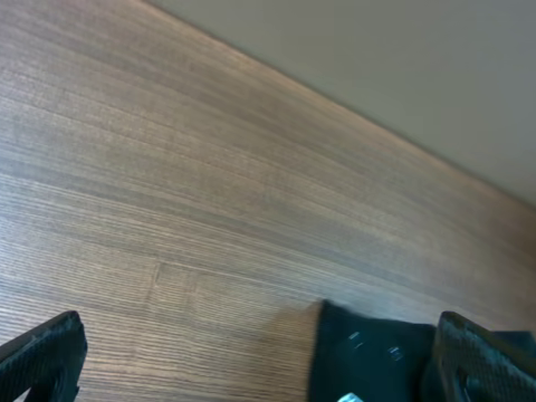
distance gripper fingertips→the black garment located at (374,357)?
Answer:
Distance from the claw tips to the black garment located at (374,357) is estimated at 30.6cm.
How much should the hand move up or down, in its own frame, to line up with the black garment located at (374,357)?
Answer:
The up/down offset of the black garment located at (374,357) from the tool axis, in the tool frame, is 22.2cm down.
